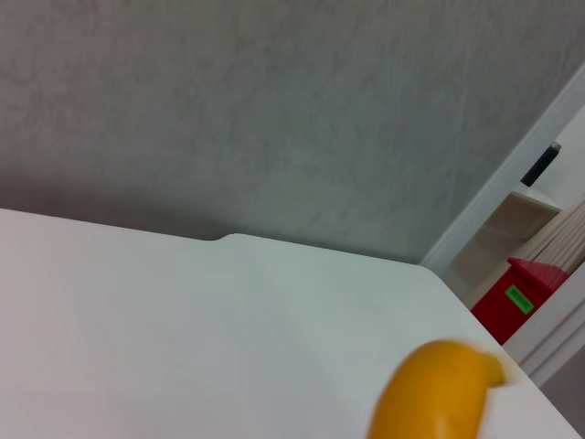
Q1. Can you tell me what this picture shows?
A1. A white tabletop stands against a grey panel, with a blurry orange-yellow object in the foreground and shelving holding a red item off to the right.

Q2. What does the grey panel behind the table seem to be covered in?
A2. Felt-like grey fabric

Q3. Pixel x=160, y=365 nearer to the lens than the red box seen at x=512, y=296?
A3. yes

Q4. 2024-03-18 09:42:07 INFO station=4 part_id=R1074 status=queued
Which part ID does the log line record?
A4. R1074

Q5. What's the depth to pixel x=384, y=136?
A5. 65.2 centimeters

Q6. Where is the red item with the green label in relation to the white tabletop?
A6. It is beyond the right-hand edge of the white tabletop, among the things on the shelving there.

